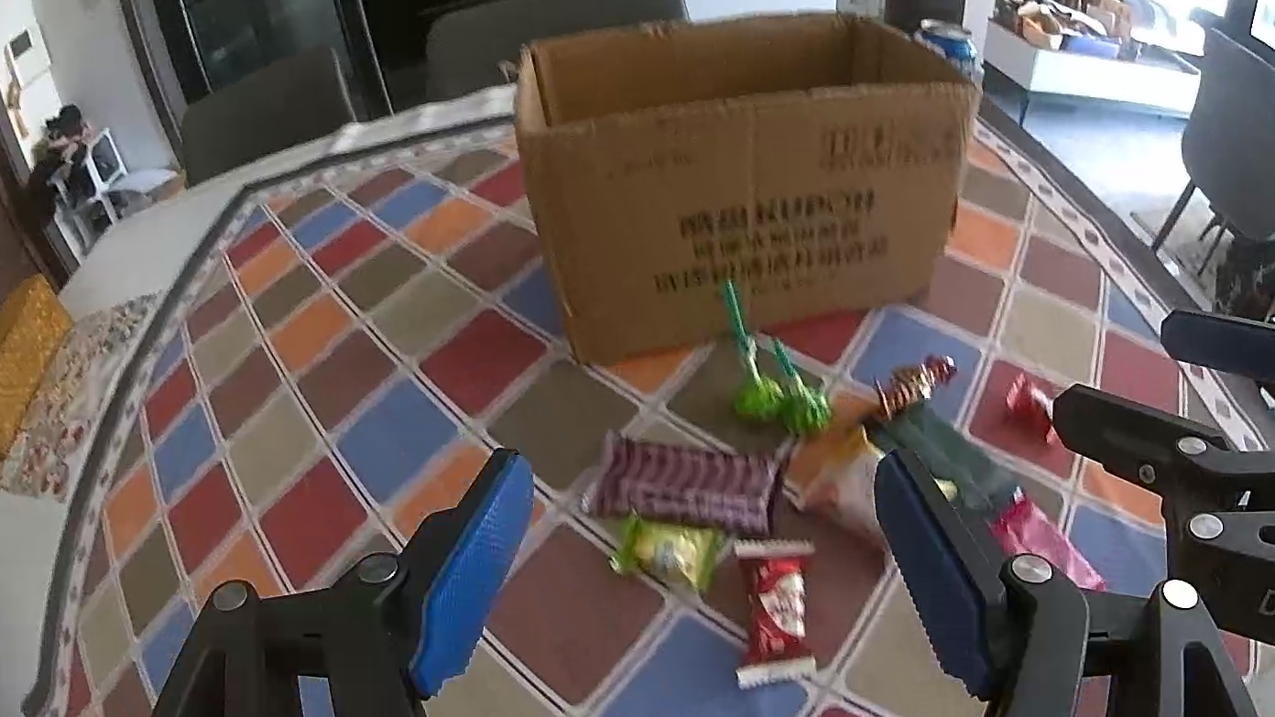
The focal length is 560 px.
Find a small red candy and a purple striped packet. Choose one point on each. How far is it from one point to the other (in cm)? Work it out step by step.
Small red candy: at (1029, 399), depth ≈ 26.9 cm
Purple striped packet: at (683, 482), depth ≈ 26.1 cm
Offset in the image plane ≈ 19.0 cm
Depth offset = 26.9 − 26.1 = 0.8 cm
Distance = √(offset in the image plane² + depth offset²) = √(19.0² + 0.8²) = 19.0 cm
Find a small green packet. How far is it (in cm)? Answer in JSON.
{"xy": [670, 548], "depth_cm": 23.0}
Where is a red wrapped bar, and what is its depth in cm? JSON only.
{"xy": [777, 608], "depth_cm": 20.3}
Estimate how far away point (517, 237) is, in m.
0.423
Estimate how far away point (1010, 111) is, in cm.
215.3
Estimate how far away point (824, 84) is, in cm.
37.7
